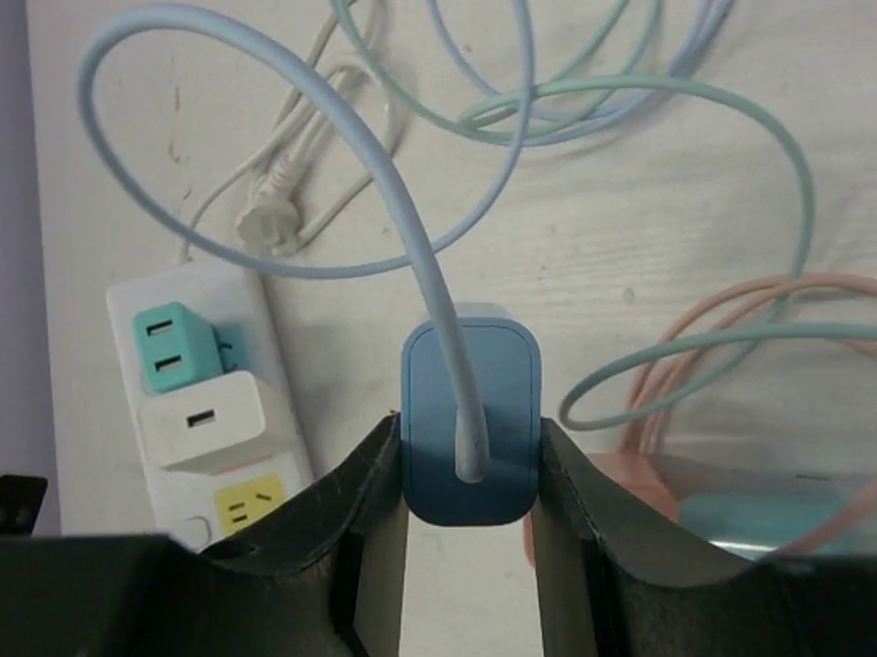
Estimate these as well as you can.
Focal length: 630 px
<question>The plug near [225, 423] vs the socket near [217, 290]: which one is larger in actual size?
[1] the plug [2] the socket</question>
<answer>2</answer>
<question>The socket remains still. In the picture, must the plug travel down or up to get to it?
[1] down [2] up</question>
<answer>2</answer>
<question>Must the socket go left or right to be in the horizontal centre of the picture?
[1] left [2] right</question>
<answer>2</answer>
